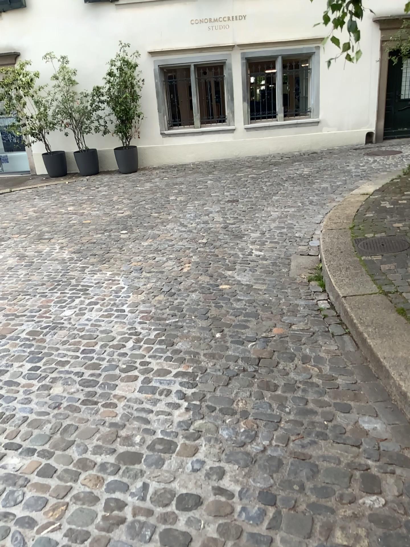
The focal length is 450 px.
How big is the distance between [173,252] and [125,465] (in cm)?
307

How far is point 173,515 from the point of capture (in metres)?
1.77

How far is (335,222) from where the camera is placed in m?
4.94

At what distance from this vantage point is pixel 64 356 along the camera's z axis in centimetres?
306

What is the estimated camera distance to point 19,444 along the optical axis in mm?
2252

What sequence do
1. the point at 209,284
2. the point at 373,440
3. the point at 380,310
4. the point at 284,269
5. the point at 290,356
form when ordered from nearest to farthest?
the point at 373,440, the point at 290,356, the point at 380,310, the point at 209,284, the point at 284,269

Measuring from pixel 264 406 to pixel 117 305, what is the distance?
70.2 inches

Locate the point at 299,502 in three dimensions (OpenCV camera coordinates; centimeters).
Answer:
(37, 91, 177)

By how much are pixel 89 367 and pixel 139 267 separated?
1.81m

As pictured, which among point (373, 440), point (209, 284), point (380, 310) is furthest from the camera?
point (209, 284)

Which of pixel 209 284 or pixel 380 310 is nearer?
pixel 380 310

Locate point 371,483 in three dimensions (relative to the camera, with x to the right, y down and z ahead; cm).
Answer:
(68, 87, 184)

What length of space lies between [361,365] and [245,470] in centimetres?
105

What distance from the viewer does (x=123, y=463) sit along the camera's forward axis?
6.77 ft

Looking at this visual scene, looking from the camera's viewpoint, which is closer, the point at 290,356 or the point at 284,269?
the point at 290,356

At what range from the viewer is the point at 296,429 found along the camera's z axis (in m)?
2.16

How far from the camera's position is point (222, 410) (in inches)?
92.7

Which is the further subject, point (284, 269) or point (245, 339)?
point (284, 269)

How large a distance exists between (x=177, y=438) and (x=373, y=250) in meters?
2.68

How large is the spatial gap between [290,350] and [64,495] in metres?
1.55

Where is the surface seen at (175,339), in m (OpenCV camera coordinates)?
(-0.20, 0.50, 3.12)

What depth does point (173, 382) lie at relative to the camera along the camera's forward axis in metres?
2.63

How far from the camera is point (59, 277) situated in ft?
14.7
